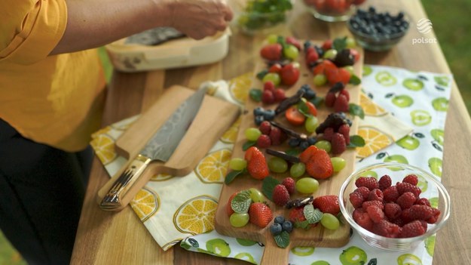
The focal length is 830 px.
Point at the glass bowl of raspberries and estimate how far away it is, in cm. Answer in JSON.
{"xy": [394, 204], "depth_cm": 124.5}
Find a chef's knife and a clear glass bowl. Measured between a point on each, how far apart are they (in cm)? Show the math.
Chef's knife: at (154, 151), depth: about 144.3 cm
Clear glass bowl: at (397, 177), depth: about 134.2 cm
Gap in the image plane: about 40.7 cm
Depth gap = 144.3 - 134.2 = 10.1 cm
Distance = sqrt(gap in the image plane^2 + depth gap^2) = sqrt(40.7^2 + 10.1^2) = 41.9 cm
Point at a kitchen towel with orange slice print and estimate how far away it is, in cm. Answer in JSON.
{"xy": [211, 170], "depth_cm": 145.0}
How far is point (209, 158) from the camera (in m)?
1.476
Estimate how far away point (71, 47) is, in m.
1.356
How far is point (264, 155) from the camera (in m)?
1.432
